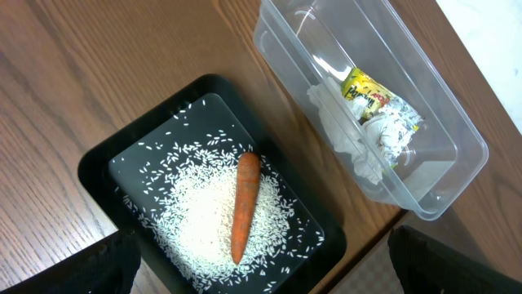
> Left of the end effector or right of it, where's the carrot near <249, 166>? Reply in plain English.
In the photo, the carrot near <249, 166> is found to the left of the gripper.
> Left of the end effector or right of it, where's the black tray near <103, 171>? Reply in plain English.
In the photo, the black tray near <103, 171> is found to the left of the gripper.
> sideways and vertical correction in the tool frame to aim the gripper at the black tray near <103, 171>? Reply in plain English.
The sideways and vertical offset from the gripper's axis to the black tray near <103, 171> is 18.0 cm left and 8.3 cm down.
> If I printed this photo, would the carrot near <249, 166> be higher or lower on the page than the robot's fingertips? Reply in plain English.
In the photo, the carrot near <249, 166> appears higher than the robot's fingertips.
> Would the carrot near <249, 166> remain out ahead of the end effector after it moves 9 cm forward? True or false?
True.
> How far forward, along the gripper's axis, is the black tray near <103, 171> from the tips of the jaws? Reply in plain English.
Along the tool axis, the black tray near <103, 171> sits beyond the tool tip by 18.5 cm.
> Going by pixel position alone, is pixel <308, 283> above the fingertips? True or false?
False.
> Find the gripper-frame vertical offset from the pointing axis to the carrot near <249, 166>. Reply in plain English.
For the arm to point straight at the carrot near <249, 166>, its up/down shift in the end effector's frame is 8.5 cm down.
